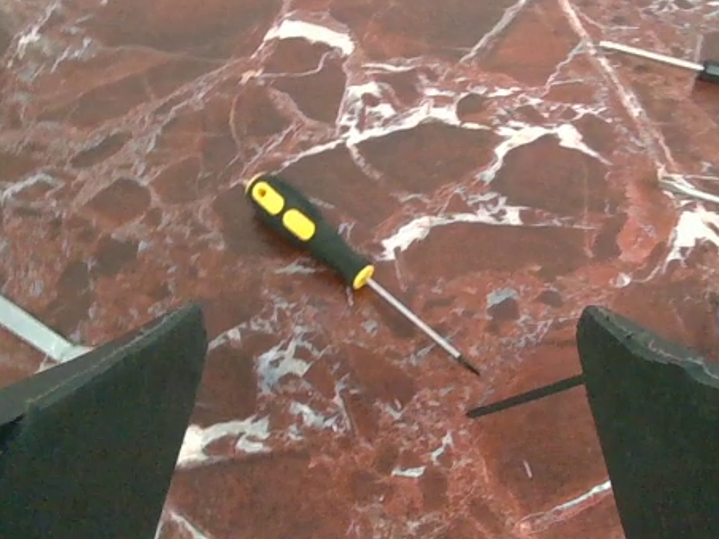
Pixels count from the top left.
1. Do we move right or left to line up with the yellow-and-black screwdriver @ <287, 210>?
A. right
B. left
B.
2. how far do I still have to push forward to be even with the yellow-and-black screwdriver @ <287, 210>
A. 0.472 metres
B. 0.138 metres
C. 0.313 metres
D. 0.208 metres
B.
